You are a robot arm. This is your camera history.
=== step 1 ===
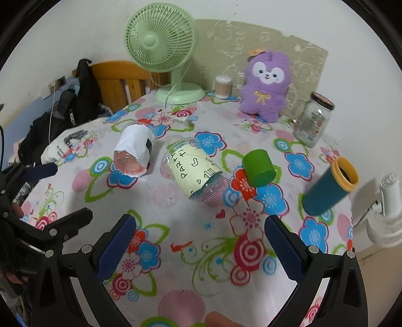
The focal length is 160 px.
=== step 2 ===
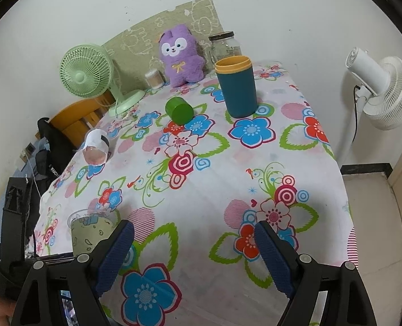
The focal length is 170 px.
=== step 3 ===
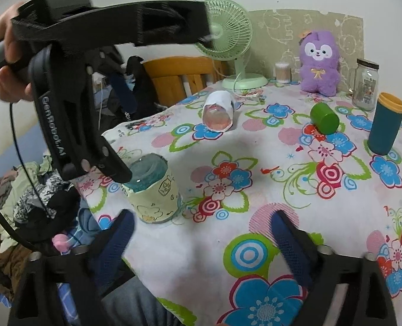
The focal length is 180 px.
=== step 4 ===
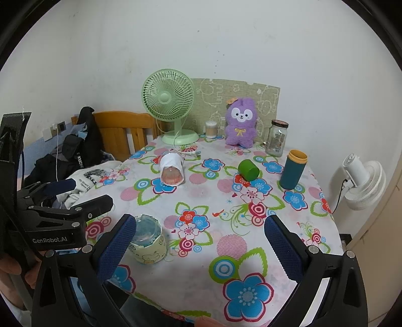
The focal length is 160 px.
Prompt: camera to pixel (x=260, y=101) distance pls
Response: Roughly 614 millimeters.

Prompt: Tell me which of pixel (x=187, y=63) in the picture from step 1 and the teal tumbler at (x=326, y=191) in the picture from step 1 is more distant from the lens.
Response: Pixel (x=187, y=63) in the picture from step 1.

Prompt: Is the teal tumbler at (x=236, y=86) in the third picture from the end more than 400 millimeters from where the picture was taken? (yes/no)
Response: No.

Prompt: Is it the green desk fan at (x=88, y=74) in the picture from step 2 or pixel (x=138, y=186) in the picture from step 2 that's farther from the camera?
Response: The green desk fan at (x=88, y=74) in the picture from step 2.

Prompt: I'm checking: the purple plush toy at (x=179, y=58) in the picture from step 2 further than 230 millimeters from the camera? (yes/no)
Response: Yes.

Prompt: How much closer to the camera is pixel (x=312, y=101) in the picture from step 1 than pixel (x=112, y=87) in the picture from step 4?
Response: 487 millimeters.

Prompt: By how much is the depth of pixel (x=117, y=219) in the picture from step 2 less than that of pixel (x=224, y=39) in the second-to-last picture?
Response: 202 millimeters.

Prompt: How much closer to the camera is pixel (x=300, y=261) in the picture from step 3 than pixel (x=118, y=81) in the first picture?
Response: 571 millimeters.

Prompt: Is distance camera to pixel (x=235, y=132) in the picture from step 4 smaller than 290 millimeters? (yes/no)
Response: No.

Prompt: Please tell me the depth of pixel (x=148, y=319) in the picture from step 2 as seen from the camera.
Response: Roughly 127 millimeters.

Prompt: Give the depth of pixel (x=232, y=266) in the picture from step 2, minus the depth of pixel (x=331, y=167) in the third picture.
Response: -76 millimeters.

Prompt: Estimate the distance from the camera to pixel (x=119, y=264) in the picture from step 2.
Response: Roughly 79 millimeters.

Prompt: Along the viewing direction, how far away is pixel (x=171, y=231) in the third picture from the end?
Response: Roughly 203 millimeters.

